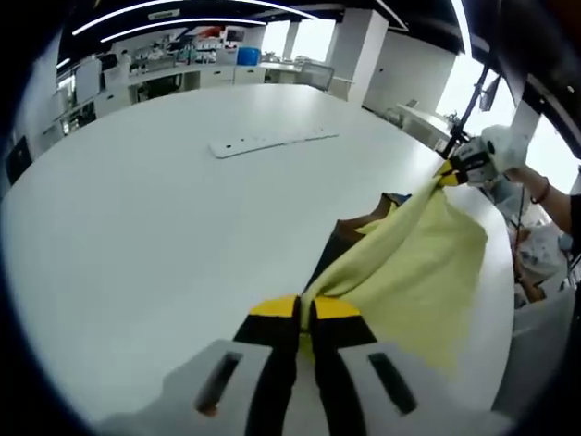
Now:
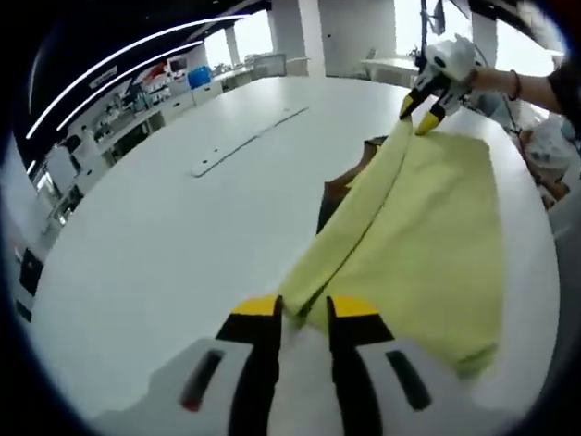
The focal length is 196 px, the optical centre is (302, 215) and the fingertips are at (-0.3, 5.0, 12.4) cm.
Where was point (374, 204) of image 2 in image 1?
[382, 255]
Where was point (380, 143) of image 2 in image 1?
[398, 200]
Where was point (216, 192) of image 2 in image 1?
[231, 183]
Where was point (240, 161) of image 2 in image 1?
[263, 160]
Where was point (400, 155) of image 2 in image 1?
[416, 217]
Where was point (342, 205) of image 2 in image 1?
[356, 247]
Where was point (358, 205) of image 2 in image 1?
[370, 253]
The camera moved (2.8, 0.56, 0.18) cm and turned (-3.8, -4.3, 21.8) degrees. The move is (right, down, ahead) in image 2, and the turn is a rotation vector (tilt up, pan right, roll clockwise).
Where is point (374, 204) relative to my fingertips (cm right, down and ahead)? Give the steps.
In image 1: (382, 255)
Lens distortion: too large to triangulate
Estimated depth ≈ 18.3 cm
Right of the camera ≈ 7.1 cm
Down from the camera ≈ -1.1 cm
Offset = (right, down, depth) - fingertips = (7.1, -1.1, 18.3) - (-0.3, 5.0, 12.4) = (7.4, -6.1, 5.9) cm
Between the fingers? no
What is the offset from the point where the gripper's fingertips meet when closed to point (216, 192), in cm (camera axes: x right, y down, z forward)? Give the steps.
In image 1: (231, 183)
Lens distortion: too large to triangulate
Estimated depth ≈ 24.0 cm
Right of the camera ≈ -11.3 cm
Down from the camera ≈ -3.0 cm
Offset = (right, down, depth) - fingertips = (-11.3, -3.0, 24.0) - (-0.3, 5.0, 12.4) = (-11.0, -8.0, 11.6) cm
Between the fingers? no
